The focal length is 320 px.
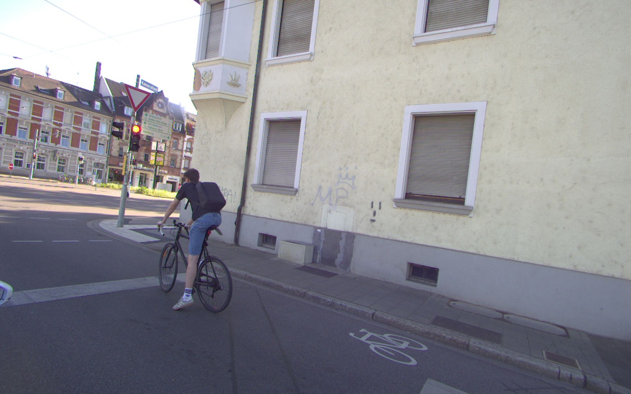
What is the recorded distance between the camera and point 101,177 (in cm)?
5420

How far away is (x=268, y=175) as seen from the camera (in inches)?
350

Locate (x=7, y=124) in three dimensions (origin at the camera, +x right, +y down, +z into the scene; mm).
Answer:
(-41562, -10519, 43490)

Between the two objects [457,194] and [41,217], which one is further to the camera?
[41,217]

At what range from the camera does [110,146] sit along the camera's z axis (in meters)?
54.6

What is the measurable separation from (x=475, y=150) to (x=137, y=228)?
972cm

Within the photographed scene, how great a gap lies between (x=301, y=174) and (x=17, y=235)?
642 centimetres

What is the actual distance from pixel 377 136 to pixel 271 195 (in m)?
3.17

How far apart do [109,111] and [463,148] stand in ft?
207

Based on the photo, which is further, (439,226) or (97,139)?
(97,139)

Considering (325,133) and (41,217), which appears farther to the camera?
(41,217)

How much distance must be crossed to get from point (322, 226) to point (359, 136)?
7.20 ft

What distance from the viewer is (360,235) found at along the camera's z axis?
7168 millimetres

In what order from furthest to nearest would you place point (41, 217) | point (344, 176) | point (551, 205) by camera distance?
point (41, 217) → point (344, 176) → point (551, 205)

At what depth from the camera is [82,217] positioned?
452 inches

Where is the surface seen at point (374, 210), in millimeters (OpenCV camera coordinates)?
(1249, 103, 7095)

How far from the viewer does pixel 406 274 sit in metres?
6.57

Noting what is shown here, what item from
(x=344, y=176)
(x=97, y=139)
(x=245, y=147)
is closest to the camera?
(x=344, y=176)

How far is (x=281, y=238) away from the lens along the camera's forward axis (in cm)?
824

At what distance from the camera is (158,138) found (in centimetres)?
1079

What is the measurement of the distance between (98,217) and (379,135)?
36.4 feet

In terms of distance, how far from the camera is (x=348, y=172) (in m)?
7.45

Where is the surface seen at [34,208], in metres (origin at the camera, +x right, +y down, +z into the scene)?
(-10.38, 0.11, 11.90)
